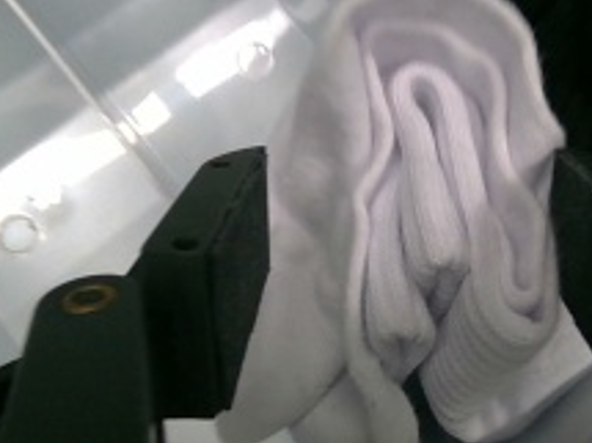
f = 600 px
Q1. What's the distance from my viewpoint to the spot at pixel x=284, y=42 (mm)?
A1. I'd estimate 185 mm.

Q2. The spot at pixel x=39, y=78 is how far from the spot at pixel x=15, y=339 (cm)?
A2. My estimate is 7.5 cm.

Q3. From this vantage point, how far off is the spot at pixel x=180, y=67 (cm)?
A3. The camera is 18.5 cm from the spot at pixel x=180, y=67.

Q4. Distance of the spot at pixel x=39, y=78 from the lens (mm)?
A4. Roughly 185 mm from the viewpoint.

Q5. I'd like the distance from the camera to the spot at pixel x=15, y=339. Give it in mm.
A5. Around 177 mm.

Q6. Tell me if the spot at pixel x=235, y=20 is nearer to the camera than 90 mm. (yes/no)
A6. no

